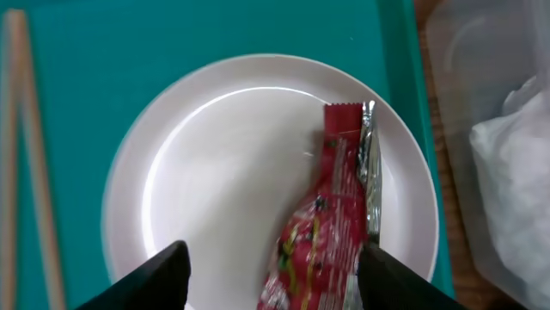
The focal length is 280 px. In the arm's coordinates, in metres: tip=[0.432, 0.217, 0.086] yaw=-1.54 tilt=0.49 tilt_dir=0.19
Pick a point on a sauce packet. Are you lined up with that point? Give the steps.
Sauce packet: at (331, 216)
Going straight down, the gripper lands at: (284, 216)
Offset right in the picture ≈ 0.027 m
Offset up in the picture ≈ 0.004 m
Picture right, in the arm's axes = (cos(yaw), sin(yaw)) = (cos(-1.54), sin(-1.54)) = (0.031, -1.000)
Picture up, in the arm's axes = (-sin(yaw), cos(yaw)) = (1.000, 0.031)
Move = offset right × picture right + offset up × picture up = 0.027 × (0.031, -1.000) + 0.004 × (1.000, 0.031) = (0.005, -0.027) m
Target = tip + move = (0.432, 0.217) + (0.005, -0.027) = (0.437, 0.190) m
Distance to move = √(0.005² + (-0.027)²) = 0.027 m
Lined up (within 0.02 m)? 0.027 ≥ 0.02, so no
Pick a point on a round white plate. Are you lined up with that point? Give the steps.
Round white plate: at (224, 173)
Going straight down, the gripper lands at: (284, 216)
Offset right in the picture ≈ -0.038 m
Offset up in the picture ≈ 0.027 m
Picture right, in the arm's axes = (cos(yaw), sin(yaw)) = (cos(-1.54), sin(-1.54)) = (0.031, -1.000)
Picture up, in the arm's axes = (-sin(yaw), cos(yaw)) = (1.000, 0.031)
Move = offset right × picture right + offset up × picture up = -0.038 × (0.031, -1.000) + 0.027 × (1.000, 0.031) = (0.026, 0.039) m
Target = tip + move = (0.432, 0.217) + (0.026, 0.039) = (0.458, 0.256) m
Distance to move = √(0.026² + 0.039²) = 0.047 m
Lined up (within 0.02 m)? 0.047 ≥ 0.02, so no
